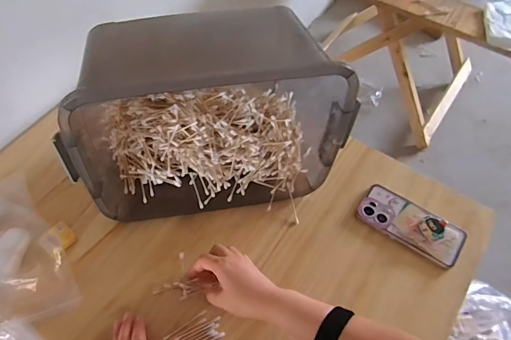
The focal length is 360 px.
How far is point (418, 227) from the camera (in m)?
0.582
